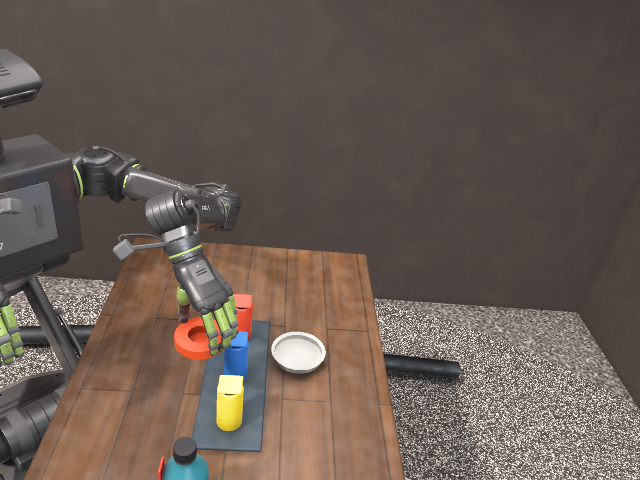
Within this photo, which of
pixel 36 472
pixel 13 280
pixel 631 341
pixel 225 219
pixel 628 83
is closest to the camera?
pixel 36 472

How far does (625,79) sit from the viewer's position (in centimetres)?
218.7

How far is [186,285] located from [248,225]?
155.9cm

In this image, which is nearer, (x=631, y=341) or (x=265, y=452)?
(x=265, y=452)

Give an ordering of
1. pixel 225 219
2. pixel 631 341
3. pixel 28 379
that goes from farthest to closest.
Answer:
pixel 631 341
pixel 28 379
pixel 225 219

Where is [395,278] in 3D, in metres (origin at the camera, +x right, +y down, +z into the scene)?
(0.359, 0.183, 2.675)

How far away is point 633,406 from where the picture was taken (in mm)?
2317

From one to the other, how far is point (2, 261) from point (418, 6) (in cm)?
158.8

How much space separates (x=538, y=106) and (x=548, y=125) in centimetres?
9.9

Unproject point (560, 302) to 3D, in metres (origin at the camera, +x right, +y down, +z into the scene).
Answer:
(1.190, 0.309, 2.785)

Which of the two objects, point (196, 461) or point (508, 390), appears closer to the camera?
point (196, 461)

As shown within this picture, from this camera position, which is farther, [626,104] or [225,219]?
[626,104]

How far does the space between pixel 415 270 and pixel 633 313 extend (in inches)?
36.78

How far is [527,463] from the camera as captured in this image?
2.022 meters

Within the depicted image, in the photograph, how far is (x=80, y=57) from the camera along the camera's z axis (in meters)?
2.082

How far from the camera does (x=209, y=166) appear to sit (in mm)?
2334

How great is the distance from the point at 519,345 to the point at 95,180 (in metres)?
2.007

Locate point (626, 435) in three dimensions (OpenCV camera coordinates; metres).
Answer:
(1.188, 0.758, 2.182)

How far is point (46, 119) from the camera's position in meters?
2.205

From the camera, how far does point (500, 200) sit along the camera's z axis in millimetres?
2462

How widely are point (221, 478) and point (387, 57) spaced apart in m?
1.637

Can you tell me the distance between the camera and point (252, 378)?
3.849 feet

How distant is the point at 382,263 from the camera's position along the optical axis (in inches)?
103.36
